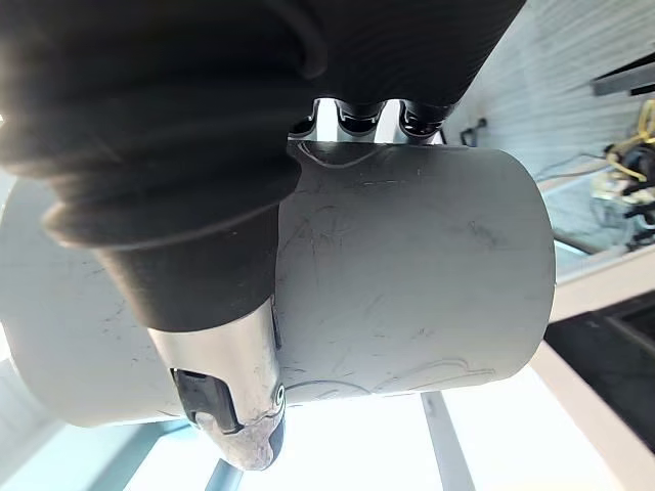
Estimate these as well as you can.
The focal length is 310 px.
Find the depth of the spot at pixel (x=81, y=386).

roughly 8.5 centimetres

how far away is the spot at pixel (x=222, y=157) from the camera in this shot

roughly 4.9 centimetres

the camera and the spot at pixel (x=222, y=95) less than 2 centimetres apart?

no

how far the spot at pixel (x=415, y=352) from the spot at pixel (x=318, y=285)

roughly 3.6 centimetres

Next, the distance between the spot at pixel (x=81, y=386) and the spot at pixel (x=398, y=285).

roughly 9.1 centimetres

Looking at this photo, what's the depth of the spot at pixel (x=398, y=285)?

roughly 8.7 centimetres

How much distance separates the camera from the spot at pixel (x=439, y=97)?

roughly 8.2 centimetres

